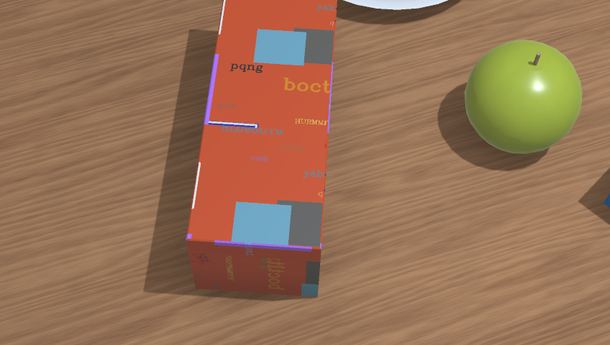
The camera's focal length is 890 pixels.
(1) Is point (576,62) further back in the scene than point (96,272)?
Solution: Yes
(2) The box at (265,149): more than 37 centimeters from the lens or not?
Solution: Yes
(3) Tell me the distance from the camera to point (291,251). Give it in centimeters. Use a full sentence.
Solution: Seen from the camera, point (291,251) lies at a depth of 48.7 centimeters.
